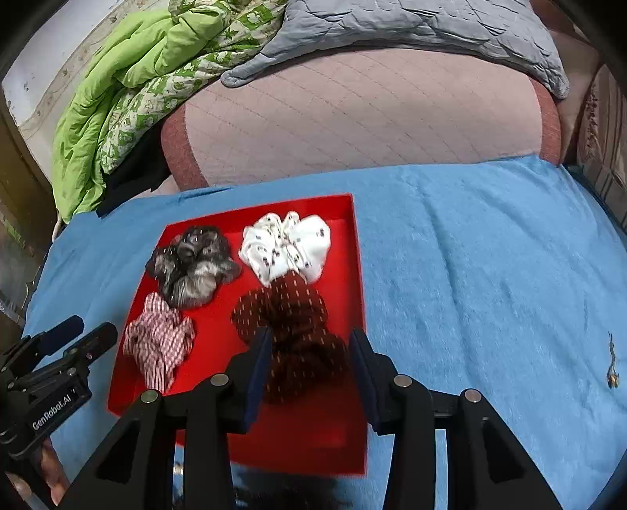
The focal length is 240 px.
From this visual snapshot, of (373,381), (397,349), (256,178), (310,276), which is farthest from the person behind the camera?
(256,178)

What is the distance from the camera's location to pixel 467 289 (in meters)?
0.184

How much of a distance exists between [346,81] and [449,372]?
14.26 inches

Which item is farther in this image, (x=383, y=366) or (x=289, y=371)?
(x=289, y=371)

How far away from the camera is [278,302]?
17.6 centimetres

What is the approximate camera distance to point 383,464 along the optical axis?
0.117 metres

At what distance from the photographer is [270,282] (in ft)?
0.599

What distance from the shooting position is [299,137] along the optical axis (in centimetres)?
33.0

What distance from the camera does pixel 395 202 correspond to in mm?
271

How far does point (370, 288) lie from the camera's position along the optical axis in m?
0.208

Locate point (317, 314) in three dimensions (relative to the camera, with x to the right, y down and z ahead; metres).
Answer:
(0.003, 0.042, 0.169)

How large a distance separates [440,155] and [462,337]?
11.38 inches

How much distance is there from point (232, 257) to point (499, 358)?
0.279 metres

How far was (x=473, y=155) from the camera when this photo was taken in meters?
0.312

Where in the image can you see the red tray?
[359,251]

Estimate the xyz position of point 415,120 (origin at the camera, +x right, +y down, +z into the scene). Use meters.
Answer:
(0.149, -0.199, 0.293)

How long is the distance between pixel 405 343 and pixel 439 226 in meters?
0.134

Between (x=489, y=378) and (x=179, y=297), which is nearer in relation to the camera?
(x=489, y=378)
